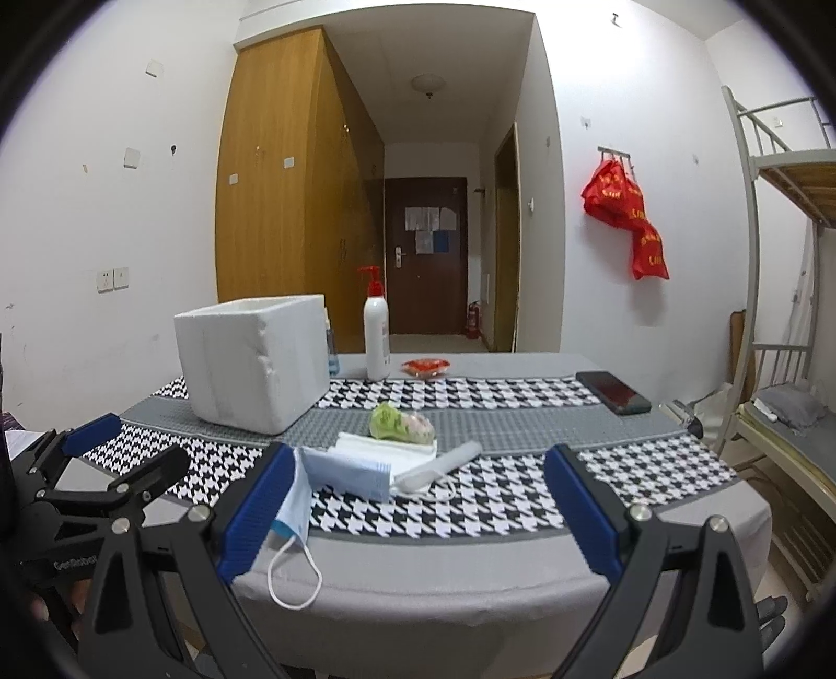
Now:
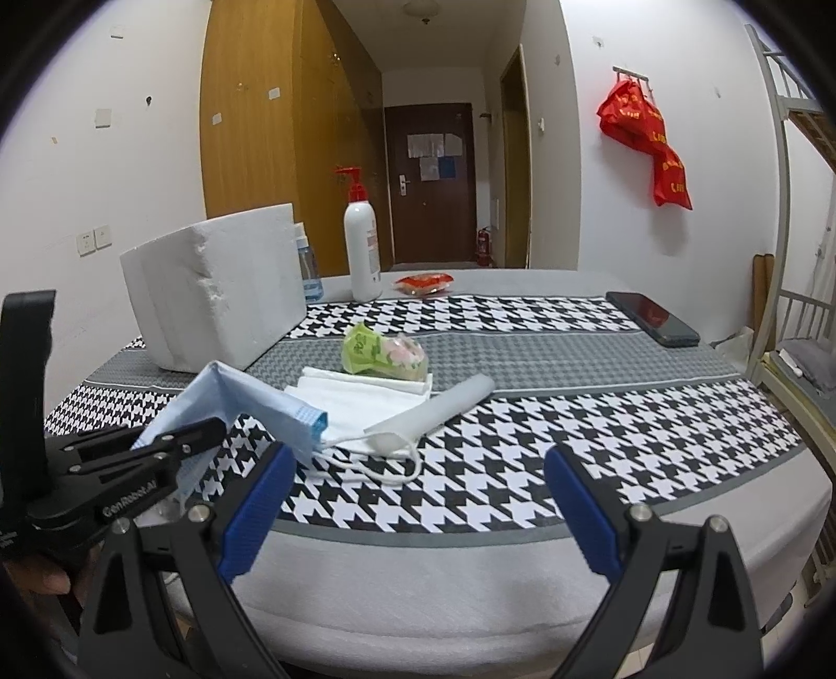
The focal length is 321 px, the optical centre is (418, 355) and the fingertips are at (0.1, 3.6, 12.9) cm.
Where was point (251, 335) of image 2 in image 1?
[293, 404]
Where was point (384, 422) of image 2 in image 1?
[407, 471]
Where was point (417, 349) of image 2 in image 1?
[426, 422]
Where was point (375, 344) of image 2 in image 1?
[397, 419]
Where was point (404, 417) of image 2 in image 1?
[420, 468]
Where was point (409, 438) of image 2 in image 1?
[425, 482]
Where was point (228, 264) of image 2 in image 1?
[280, 345]
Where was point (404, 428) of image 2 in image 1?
[421, 475]
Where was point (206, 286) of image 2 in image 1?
[264, 362]
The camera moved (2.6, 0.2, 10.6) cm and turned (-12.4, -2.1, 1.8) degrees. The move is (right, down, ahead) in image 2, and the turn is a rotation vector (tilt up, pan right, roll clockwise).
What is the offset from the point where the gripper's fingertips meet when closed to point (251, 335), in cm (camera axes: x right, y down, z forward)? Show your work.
In image 1: (293, 404)
Lens distortion: too large to triangulate
Depth by eye ≈ 31.5 cm
Right of the camera ≈ -18.2 cm
Down from the camera ≈ -2.2 cm
Offset = (right, down, depth) − fingertips = (-18.2, -2.2, 31.5) − (0.1, 3.6, 12.9) = (-18.3, -5.8, 18.6) cm
Is that point where the fingertips would close? no
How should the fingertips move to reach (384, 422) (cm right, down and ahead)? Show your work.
In image 1: (407, 471)
Lens distortion: small
With the camera's turn undone = (407, 471) rotated by (12.4, 2.1, -1.8) degrees = (421, 397)
Disparity in x = 421 − 384 = 37 px
Pixels from centre = 421 − 418 = 3 px
Depth = (focal length × move right − pixels from centre × move ahead) ÷ disparity = (321 × 2.6 − 3 × 10.6) ÷ 37 = (834.6 − 31.8) ÷ 37 = 802.8 ÷ 37 = 21.7 cm
Right of the camera = (x − centre x) × depth ÷ focal length = (384 − 418) × 21.7 ÷ 321 = -2.3 cm
Down from the camera = (y − centre y) × depth ÷ focal length = (422 − 355) × 21.7 ÷ 321 = 4.5 cm
Offset = (right, down, depth) − fingertips = (-2.3, 4.5, 21.7) − (0.1, 3.6, 12.9) = (-2.4, 0.9, 8.8) cm
Is that point where the fingertips would close? no
